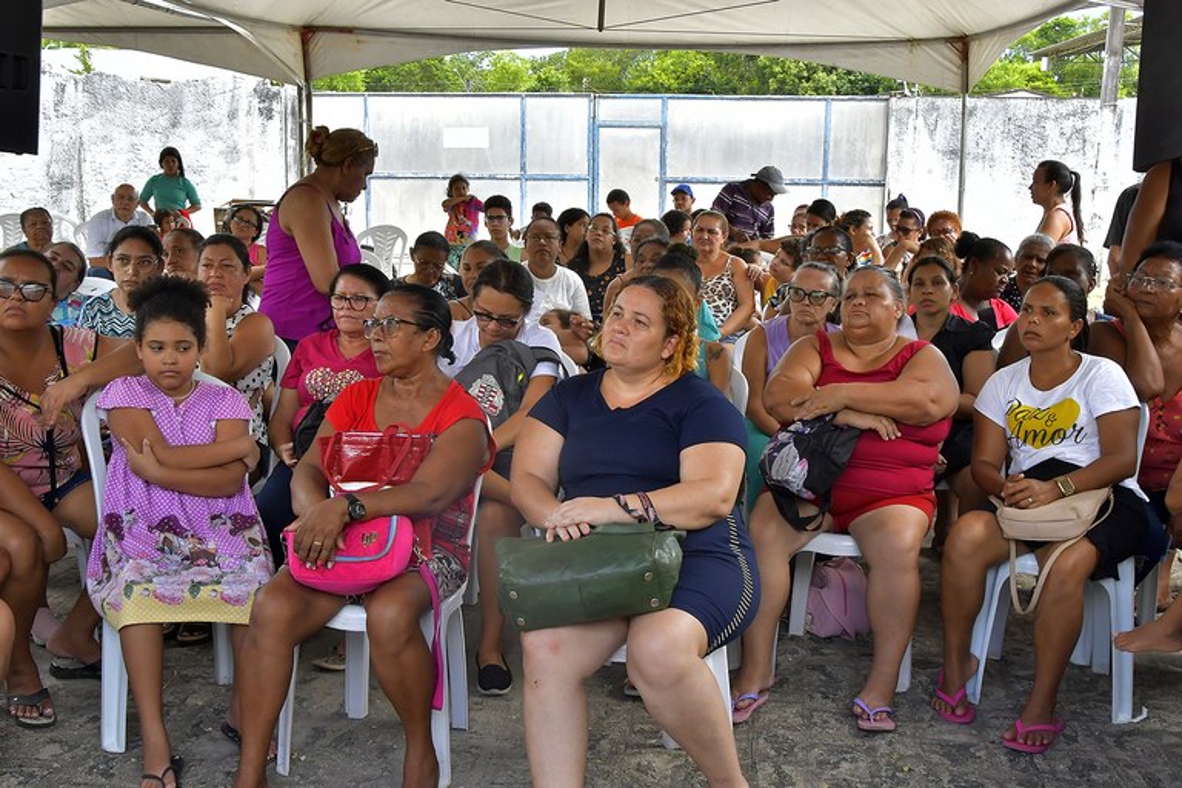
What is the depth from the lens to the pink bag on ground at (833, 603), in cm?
385.0
